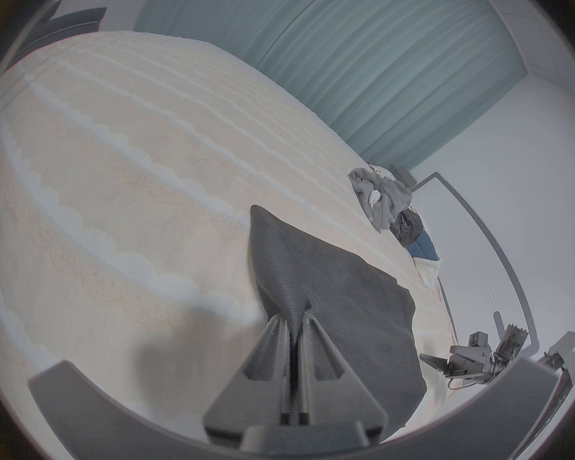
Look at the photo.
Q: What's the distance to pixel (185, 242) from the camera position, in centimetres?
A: about 10.1 centimeters
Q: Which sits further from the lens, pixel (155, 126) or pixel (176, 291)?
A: pixel (155, 126)
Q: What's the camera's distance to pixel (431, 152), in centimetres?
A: about 123.3 centimeters
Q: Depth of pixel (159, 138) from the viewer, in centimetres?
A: about 12.4 centimeters
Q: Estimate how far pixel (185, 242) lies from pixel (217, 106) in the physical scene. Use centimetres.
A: about 24.8 centimeters
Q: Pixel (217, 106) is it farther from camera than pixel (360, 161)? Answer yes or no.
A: no
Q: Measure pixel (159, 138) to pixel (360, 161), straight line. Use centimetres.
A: about 110.5 centimeters
